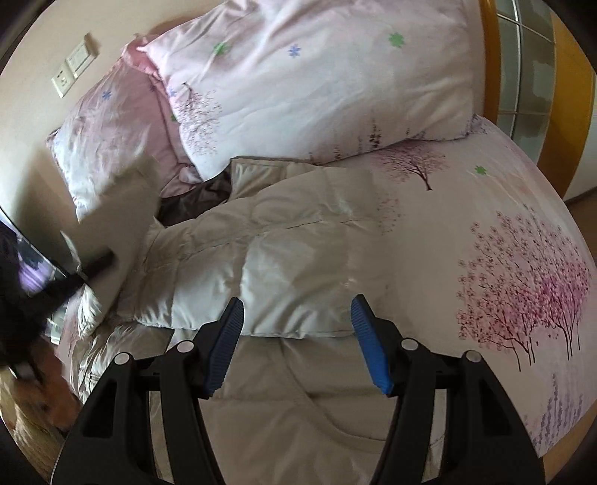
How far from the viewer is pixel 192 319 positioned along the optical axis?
0.685ft

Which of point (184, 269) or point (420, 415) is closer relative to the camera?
point (420, 415)

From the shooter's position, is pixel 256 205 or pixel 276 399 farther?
pixel 256 205

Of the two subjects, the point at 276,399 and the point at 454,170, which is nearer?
the point at 276,399

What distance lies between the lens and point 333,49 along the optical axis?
0.665 ft

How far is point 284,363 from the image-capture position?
0.163m

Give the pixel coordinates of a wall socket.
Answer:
[63, 81]

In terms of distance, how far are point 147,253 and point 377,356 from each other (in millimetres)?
315

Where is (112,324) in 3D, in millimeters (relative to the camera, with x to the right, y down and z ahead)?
(-276, 120, 244)

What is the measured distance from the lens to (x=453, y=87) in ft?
0.738

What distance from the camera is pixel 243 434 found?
0.390 ft

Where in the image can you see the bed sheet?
(522, 269)

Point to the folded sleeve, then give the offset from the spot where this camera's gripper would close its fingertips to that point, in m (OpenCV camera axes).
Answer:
(291,261), offset (-0.006, -0.022, 0.065)

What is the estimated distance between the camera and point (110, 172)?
34.8 centimetres

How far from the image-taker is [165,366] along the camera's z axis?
6.0 cm

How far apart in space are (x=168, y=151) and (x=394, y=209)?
422 millimetres

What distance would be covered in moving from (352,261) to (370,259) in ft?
0.056

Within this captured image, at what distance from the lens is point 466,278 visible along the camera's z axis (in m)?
0.189

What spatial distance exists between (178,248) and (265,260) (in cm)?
13.0

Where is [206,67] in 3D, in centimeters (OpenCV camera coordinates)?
(-13.5, -26.1, 24.3)
